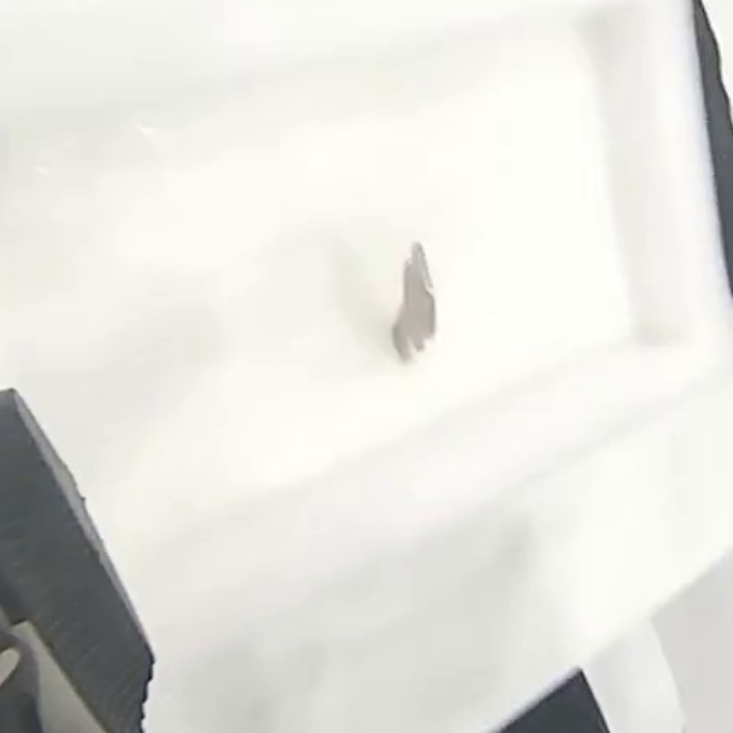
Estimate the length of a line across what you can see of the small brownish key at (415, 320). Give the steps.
Actual size: about 3.7 cm
Opposite edges: (408, 363), (427, 253)
Size in pixels = sqrt((427 - 408)^2 + (363 - 253)^2) = 112 px
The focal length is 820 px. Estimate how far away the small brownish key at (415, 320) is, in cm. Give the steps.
Distance from the camera = focal length * actual size / size in pixels = 820 * 3.7 / 112 = 27.1 cm
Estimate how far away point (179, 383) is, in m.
0.23
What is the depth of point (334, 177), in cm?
24.8
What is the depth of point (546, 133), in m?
0.28
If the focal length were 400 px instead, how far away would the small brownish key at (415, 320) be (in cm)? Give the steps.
Distance from the camera = focal length * actual size / size in pixels = 400 * 3.7 / 112 = 13.2 cm
